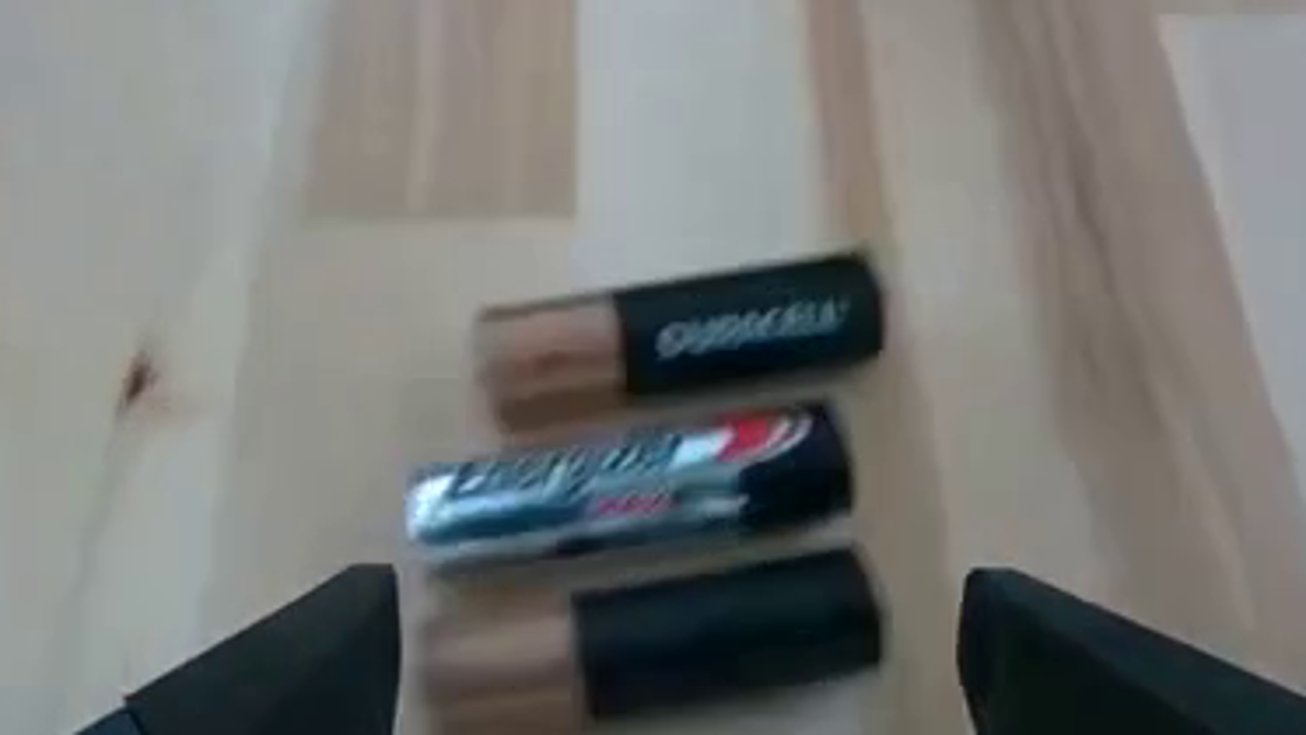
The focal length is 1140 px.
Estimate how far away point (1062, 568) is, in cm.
13.2
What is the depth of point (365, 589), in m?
0.10
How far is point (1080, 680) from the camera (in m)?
0.09
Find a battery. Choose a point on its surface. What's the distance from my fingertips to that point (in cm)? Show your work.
Where the fingertips would meet: at (687, 629), depth ≈ 11.0 cm
Battery: at (737, 474), depth ≈ 12.7 cm
Forward = object depth - fingertip depth = 12.7 - 11.0 = 1.7 cm
Right of the fingertips ≈ 0.7 cm
Down from the fingertips ≈ -1.4 cm
Distance = √(forward² + right² + down²) = √(1.7² + 0.7² + (-1.4)²) = 2.3 cm
